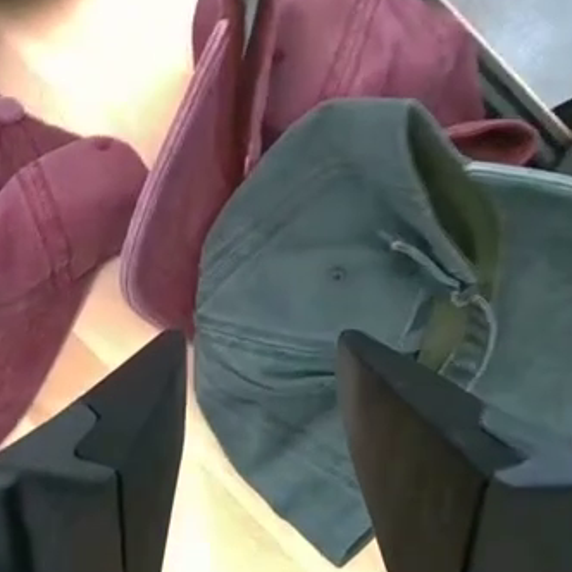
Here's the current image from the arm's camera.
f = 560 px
How far away along the pointing direction is the grey-green hat at (385, 238) from the gripper fingertips? No need to be exact. Reply in plain English. Answer: About 6 inches along the axis.
Could you work out how far sideways the hand has to go to line up with the grey-green hat at (385, 238)? No need to be exact. Reply in plain English. Answer: Around 3 inches to the right.
